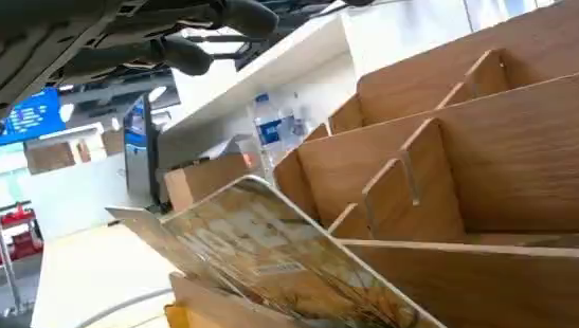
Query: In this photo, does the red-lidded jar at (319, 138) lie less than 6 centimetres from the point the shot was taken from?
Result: red-lidded jar not visible
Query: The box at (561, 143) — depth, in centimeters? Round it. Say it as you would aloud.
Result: fifteen centimetres
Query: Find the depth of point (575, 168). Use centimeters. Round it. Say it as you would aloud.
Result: fourteen centimetres
